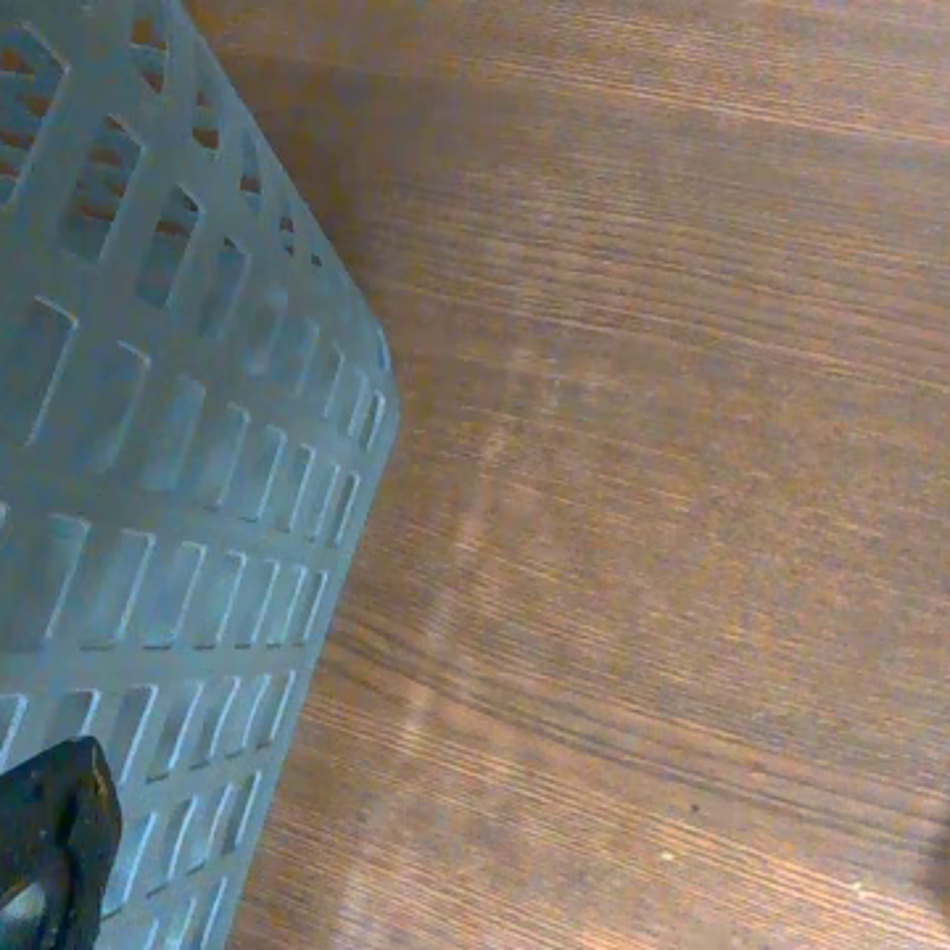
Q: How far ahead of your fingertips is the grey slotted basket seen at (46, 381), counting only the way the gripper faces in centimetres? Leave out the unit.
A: 7.8
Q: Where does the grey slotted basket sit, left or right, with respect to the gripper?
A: left
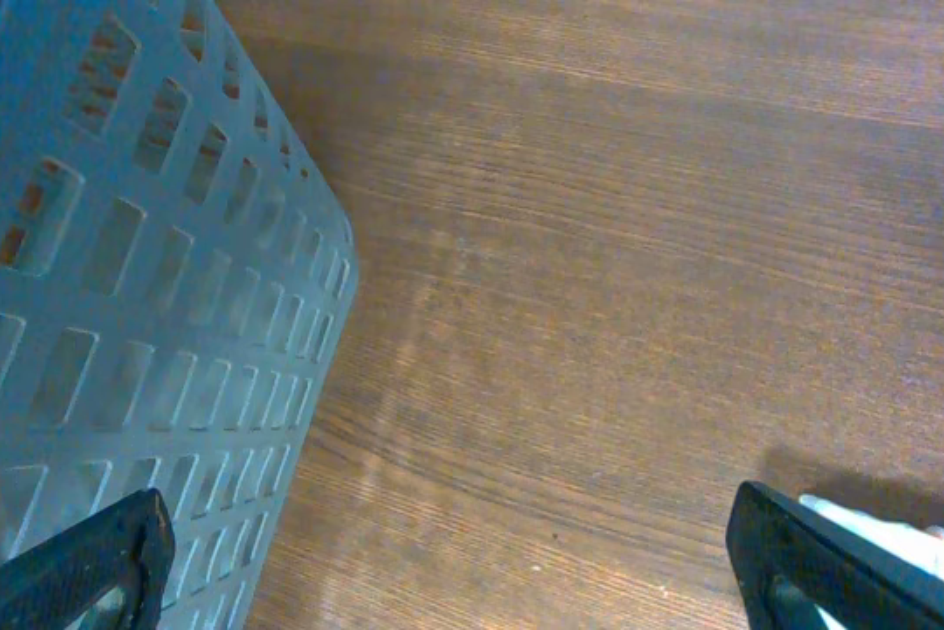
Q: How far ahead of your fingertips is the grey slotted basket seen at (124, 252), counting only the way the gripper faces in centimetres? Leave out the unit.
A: 7.8
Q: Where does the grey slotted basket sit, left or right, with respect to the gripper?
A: left
